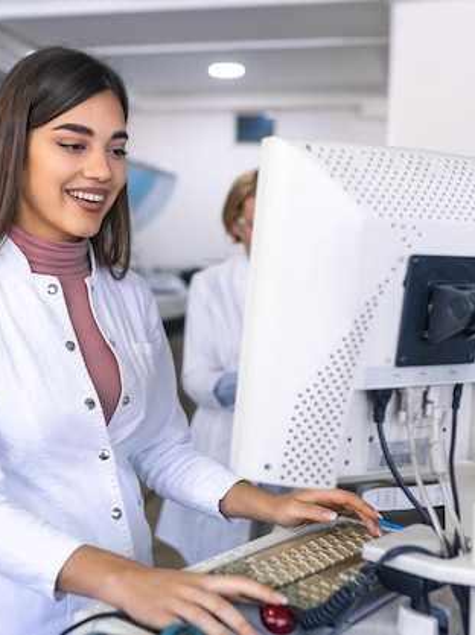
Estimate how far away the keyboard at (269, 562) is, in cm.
107.7
